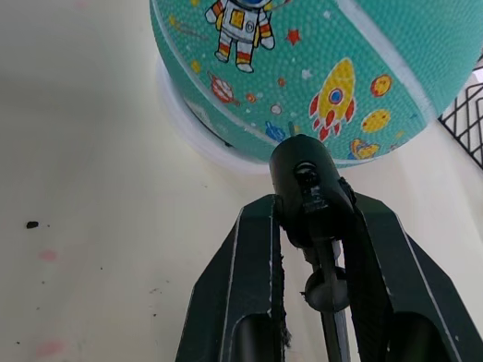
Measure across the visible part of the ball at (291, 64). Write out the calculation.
True size ≈ 13.4 cm
Edge pixels: (165, 64), (474, 64)
Size in the image = 474 − 165 = 309 px
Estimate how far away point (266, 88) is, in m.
0.14
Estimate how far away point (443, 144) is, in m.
0.46
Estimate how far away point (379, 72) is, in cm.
13.2
